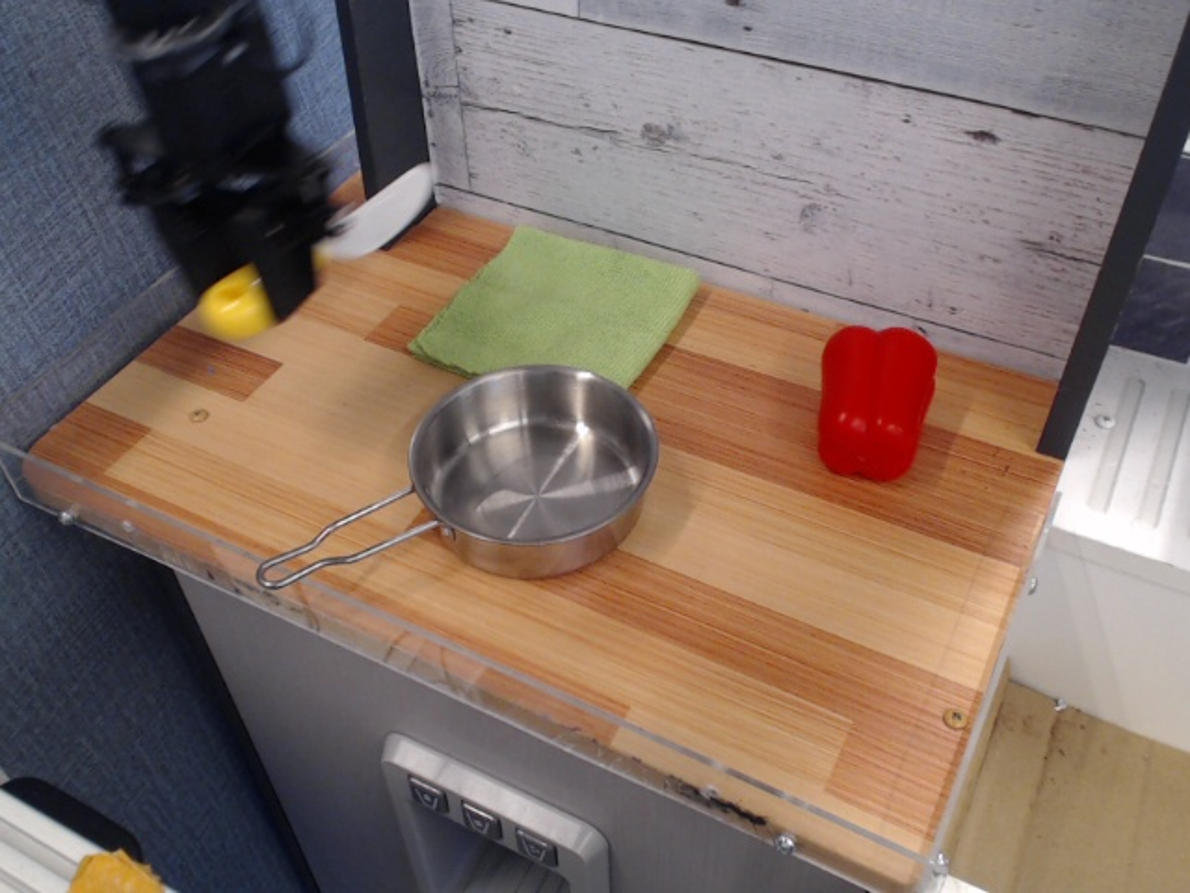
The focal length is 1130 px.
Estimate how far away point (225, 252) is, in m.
0.454
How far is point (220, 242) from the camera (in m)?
0.450
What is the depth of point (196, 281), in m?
0.444
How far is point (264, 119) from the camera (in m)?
0.413
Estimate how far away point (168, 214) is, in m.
0.421
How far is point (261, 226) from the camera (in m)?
0.404
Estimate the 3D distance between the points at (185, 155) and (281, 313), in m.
0.068
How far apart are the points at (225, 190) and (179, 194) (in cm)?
1.8
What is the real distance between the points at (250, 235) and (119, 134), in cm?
6.7
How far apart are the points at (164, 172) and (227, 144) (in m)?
0.040
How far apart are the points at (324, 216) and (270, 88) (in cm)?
5.4
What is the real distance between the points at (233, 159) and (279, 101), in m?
0.032
